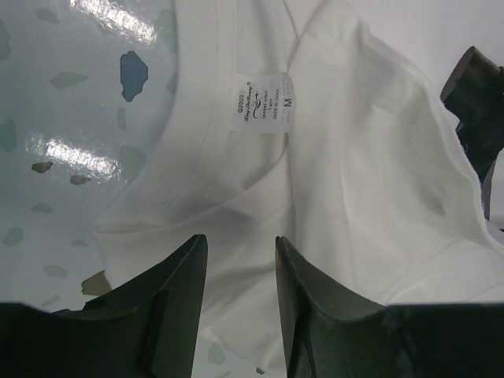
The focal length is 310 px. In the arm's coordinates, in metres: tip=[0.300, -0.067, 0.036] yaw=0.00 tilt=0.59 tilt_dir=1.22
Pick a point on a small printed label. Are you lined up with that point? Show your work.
Small printed label: pixel (264, 100)
Where the gripper would land: (231, 222)
Offset right in the image ≈ 0.017 m
Offset up in the image ≈ 0.066 m
Image right, in the arm's axes = (cos(yaw), sin(yaw)) = (cos(0.00), sin(0.00)) = (1.000, 0.000)
Image up, in the arm's axes = (-sin(yaw), cos(yaw)) = (0.000, 1.000)
Move = offset right · image right + offset up · image up = 0.017 · (1.000, 0.000) + 0.066 · (0.000, 1.000) = (0.017, 0.066) m
Goal = tip + move = (0.300, -0.067) + (0.017, 0.066) = (0.317, -0.001) m
Length of the move = √(0.017² + 0.066²) = 0.068 m
Lined up (within 0.02 m)? 0.068 ≥ 0.02, so no
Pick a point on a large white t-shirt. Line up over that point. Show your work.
Large white t-shirt: pixel (370, 185)
Where the gripper would land: (231, 222)
Offset right in the image ≈ 0.087 m
Offset up in the image ≈ 0.017 m
Image right, in the arm's axes = (cos(yaw), sin(yaw)) = (cos(0.00), sin(0.00)) = (1.000, 0.000)
Image up, in the arm's axes = (-sin(yaw), cos(yaw)) = (0.000, 1.000)
Move = offset right · image right + offset up · image up = 0.087 · (1.000, 0.000) + 0.017 · (0.000, 1.000) = (0.087, 0.017) m
Goal = tip + move = (0.300, -0.067) + (0.087, 0.017) = (0.387, -0.050) m
Length of the move = √(0.087² + 0.017²) = 0.089 m
Lined up to begin with (within 0.02 m)? 0.089 ≥ 0.02, so no
